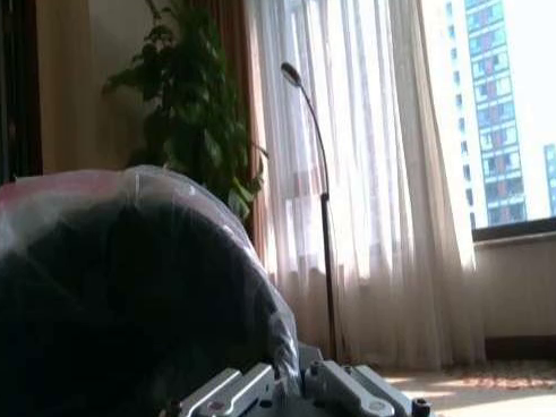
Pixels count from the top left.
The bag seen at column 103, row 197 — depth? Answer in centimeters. Relative to the camera, the bag seen at column 103, row 197 sits at a depth of 20.3 cm.
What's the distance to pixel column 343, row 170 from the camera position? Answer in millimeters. The range from the camera to pixel column 343, row 170 is 2332 mm.
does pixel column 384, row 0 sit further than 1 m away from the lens yes
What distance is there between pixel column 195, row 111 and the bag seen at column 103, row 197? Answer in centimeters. Going straight from pixel column 195, row 111 to the bag seen at column 103, row 197 covers 175.6 cm.
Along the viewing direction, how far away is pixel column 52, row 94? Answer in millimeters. The z-distance from the camera to pixel column 52, row 94 is 2112 mm.
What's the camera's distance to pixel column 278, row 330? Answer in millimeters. Pixel column 278, row 330 sits 220 mm from the camera.
